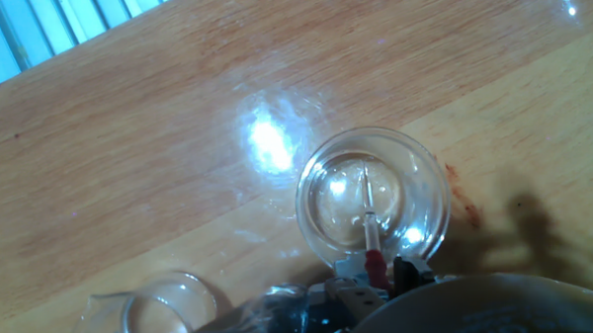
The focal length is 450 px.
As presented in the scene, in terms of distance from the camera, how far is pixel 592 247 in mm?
328

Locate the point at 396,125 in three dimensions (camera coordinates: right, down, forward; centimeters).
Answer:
(7.5, -3.0, 33.5)

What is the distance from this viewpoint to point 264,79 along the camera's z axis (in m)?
0.34

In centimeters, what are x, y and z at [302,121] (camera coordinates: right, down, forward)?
(0.5, -3.4, 33.7)

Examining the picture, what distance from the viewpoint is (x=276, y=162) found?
0.34 metres

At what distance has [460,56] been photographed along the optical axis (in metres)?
0.34

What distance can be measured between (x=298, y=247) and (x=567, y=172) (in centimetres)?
20.7

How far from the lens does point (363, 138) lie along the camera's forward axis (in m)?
0.32

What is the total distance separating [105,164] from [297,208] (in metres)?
0.15

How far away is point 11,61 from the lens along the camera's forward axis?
346mm

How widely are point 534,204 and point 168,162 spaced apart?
0.27m

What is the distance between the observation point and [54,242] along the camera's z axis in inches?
13.28

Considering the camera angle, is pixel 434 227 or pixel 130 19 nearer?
pixel 434 227

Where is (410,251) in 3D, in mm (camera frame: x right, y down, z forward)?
(82, 61, 321)

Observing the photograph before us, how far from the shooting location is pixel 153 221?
337 millimetres

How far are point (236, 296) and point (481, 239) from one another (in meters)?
0.19

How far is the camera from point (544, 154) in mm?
332

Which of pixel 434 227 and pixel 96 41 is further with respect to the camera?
pixel 96 41

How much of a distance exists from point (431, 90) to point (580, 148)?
0.12 m

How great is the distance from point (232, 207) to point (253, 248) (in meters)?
0.04
